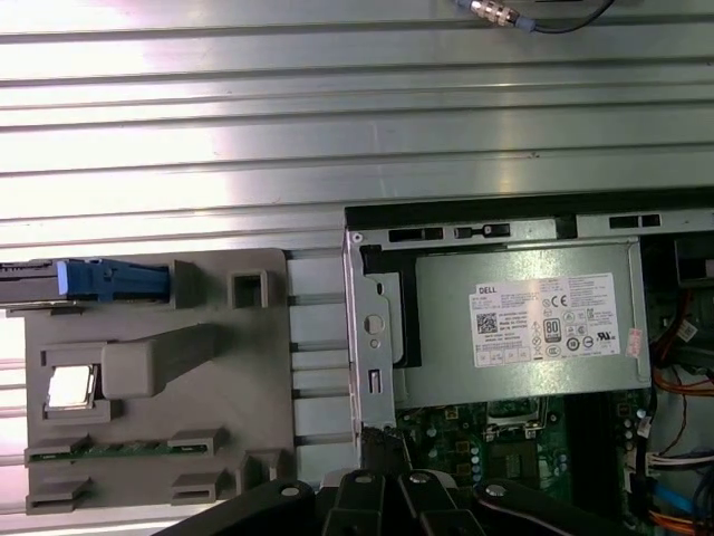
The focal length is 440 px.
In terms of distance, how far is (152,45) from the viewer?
0.377 m

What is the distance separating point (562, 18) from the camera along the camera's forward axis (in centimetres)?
39.3

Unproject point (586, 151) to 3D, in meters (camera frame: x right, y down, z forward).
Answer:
(0.205, -0.109, 0.392)

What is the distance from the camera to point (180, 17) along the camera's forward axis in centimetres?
37.8

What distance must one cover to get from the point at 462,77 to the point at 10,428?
486 millimetres

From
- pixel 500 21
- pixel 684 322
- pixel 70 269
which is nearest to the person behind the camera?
pixel 70 269

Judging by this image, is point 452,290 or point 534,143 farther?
point 534,143

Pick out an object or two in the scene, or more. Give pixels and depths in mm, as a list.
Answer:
- disk (106,280): 244 mm
- white label (543,322): 225 mm

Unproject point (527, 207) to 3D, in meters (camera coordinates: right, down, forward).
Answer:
(0.083, -0.032, 0.216)

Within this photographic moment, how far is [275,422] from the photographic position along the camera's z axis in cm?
36.6

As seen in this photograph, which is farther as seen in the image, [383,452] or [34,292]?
[34,292]

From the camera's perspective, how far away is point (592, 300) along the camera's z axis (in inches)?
8.92

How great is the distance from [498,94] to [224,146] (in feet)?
0.801

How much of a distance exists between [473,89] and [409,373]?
0.281 m

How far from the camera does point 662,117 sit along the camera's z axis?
1.296 ft

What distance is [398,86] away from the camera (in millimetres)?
385

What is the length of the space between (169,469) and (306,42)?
0.378m

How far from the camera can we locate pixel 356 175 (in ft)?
1.252
